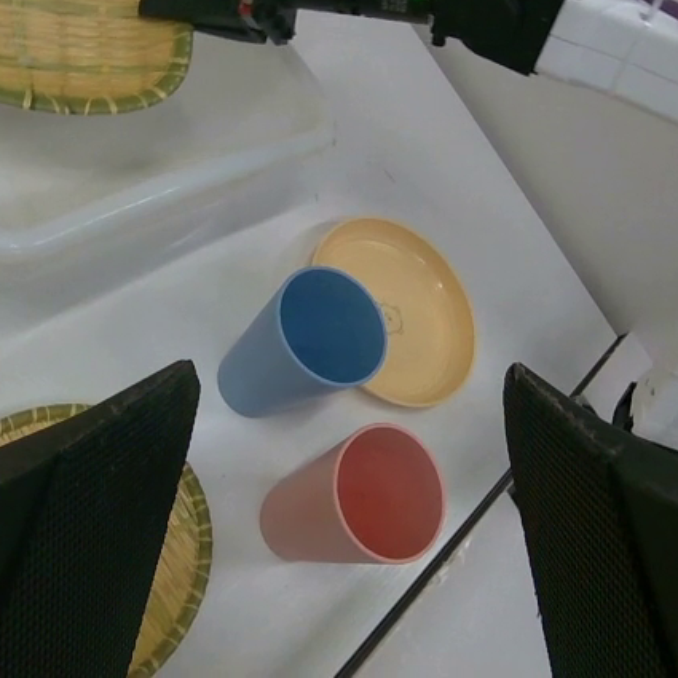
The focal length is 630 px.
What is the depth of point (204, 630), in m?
0.41
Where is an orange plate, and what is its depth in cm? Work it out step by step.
Position in the image: (415, 287)
Edges: (365, 219), (440, 402)
Span in the image = sqrt((440 - 365)**2 + (402 - 219)**2) = 198 px
Real span ~ 19.9 cm
Distance from the camera = focal length * real span / span in the image = 630 * 19.9 / 198 = 63.3 cm
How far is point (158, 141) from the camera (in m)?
0.56
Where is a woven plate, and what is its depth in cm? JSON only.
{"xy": [185, 559], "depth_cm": 41.2}
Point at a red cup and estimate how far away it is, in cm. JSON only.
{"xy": [366, 503], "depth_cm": 46.1}
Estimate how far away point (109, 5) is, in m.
0.44
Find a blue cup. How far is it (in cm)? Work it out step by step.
Position in the image: (313, 343)
Edges: (221, 364), (380, 311)
Span in the image = sqrt((380 - 221)**2 + (364 - 311)**2) = 168 px
Real span ~ 13.1 cm
Distance from the camera = focal length * real span / span in the image = 630 * 13.1 / 168 = 49.1 cm
